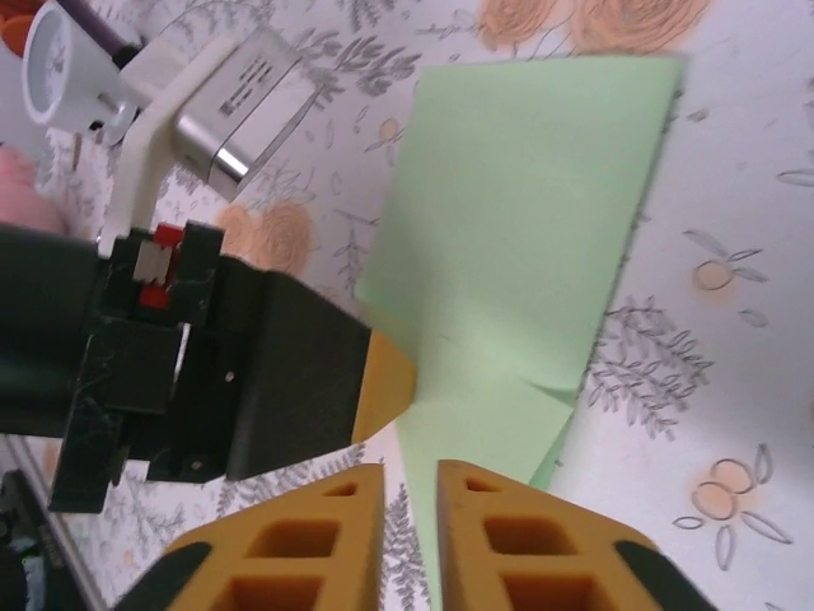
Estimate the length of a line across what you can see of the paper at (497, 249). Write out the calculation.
Actual span ≈ 16.8 cm
Endpoints: (414, 522), (556, 59)
Span in the image = √((556 − 414)² + (522 − 59)²) = 484 px
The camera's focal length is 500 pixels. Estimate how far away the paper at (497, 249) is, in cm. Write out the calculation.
Distance from the camera = focal length × actual span / span in the image = 500 × 16.8 / 484 = 17.4 cm
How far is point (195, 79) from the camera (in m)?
0.14
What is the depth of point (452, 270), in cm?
18.3
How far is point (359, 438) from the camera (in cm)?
15.2
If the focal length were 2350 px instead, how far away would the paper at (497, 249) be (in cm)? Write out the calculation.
Distance from the camera = focal length × actual span / span in the image = 2350 × 16.8 / 484 = 81.6 cm
